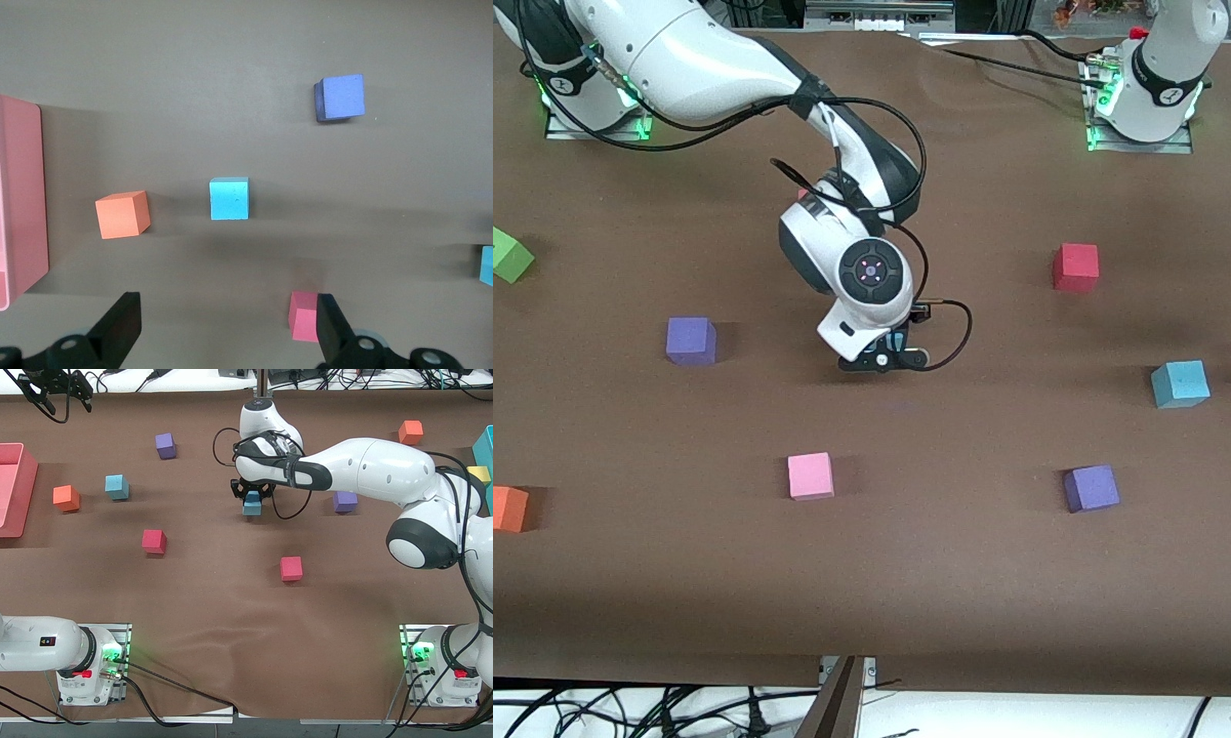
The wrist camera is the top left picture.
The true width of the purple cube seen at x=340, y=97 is seven centimetres.
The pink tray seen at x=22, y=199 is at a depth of forty-six centimetres.
